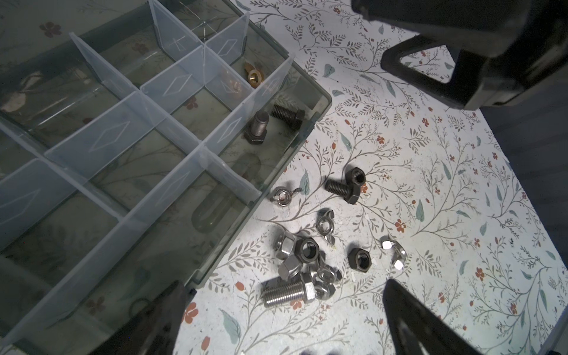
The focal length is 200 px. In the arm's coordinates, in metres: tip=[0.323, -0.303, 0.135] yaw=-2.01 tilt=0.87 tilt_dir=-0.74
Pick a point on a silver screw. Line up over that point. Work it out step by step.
Silver screw: pixel (287, 293)
Spot straight below the gripper: (244, 272)
Gap right in the image ≈ 0.040 m
Gap up in the image ≈ -0.018 m
Image right, in the arm's axes = (cos(yaw), sin(yaw)) = (cos(-2.01), sin(-2.01)) = (-0.425, -0.905)
Image up, in the arm's axes = (-sin(yaw), cos(yaw)) = (0.905, -0.425)
Move = gap right × image right + gap up × image up = 0.040 × (-0.425, -0.905) + (-0.018) × (0.905, -0.425) = (-0.033, -0.029) m
Target = tip + move = (0.323, -0.303) + (-0.033, -0.029) = (0.290, -0.332) m
Distance to move = √((-0.033)² + (-0.029)²) = 0.044 m
Lined up before the move (within 0.02 m)? 0.044 ≥ 0.02, so no
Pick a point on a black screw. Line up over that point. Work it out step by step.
Black screw: pixel (340, 189)
Spot straight below the gripper: (244, 272)
Gap right in the image ≈ 0.113 m
Gap up in the image ≈ 0.087 m
Image right, in the arm's axes = (cos(yaw), sin(yaw)) = (cos(-2.01), sin(-2.01)) = (-0.425, -0.905)
Image up, in the arm's axes = (-sin(yaw), cos(yaw)) = (0.905, -0.425)
Move = gap right × image right + gap up × image up = 0.113 × (-0.425, -0.905) + 0.087 × (0.905, -0.425) = (0.031, -0.139) m
Target = tip + move = (0.323, -0.303) + (0.031, -0.139) = (0.354, -0.442) m
Distance to move = √(0.031² + (-0.139)²) = 0.142 m
Lined up before the move (within 0.02 m)? 0.142 ≥ 0.02, so no
